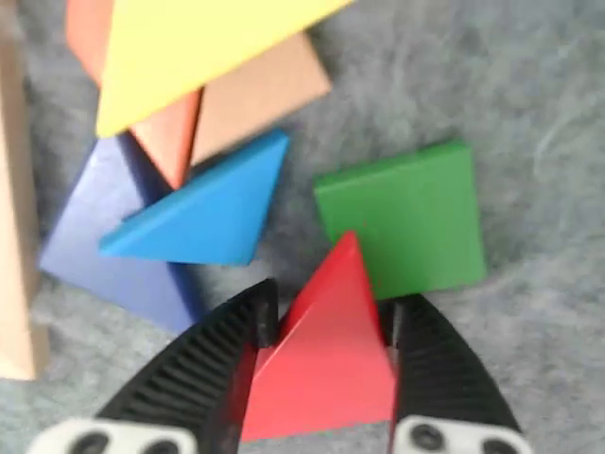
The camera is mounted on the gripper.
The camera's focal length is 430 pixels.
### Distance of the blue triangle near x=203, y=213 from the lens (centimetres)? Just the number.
9.6

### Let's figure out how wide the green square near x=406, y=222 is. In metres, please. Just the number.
0.034

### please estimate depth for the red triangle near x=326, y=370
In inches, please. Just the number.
4.6

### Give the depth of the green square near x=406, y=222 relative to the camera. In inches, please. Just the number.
3.9

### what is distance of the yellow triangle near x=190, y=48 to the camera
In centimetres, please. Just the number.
7.1

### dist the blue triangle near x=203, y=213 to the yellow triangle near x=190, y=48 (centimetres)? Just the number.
3.7

